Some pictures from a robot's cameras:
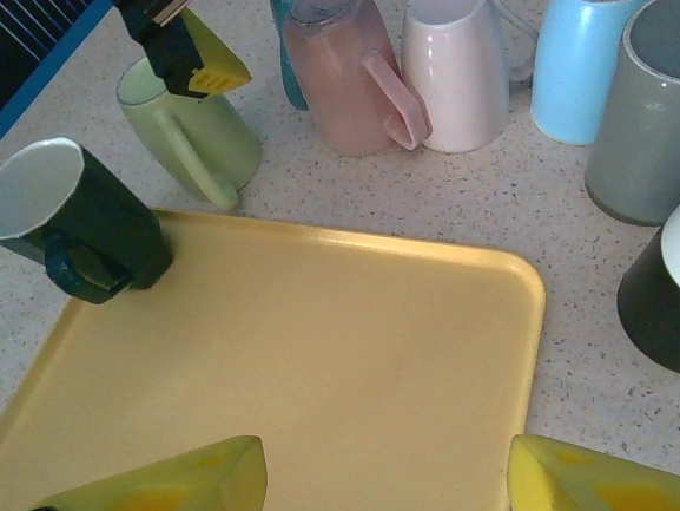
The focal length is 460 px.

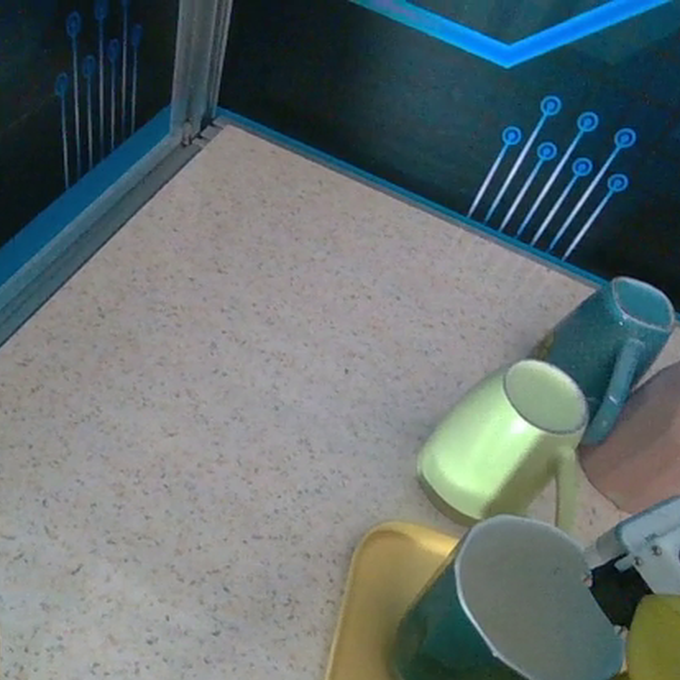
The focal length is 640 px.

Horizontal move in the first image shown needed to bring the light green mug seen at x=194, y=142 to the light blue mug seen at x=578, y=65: right.
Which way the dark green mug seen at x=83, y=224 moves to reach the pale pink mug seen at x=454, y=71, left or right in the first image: right.
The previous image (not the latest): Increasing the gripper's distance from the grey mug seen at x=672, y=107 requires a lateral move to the left.
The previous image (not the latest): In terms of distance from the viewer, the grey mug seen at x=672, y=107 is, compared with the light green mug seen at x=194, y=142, closer.
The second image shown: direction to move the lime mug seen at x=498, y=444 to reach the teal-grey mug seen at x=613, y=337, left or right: right
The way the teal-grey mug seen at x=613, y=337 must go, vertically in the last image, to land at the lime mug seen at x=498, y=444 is down.
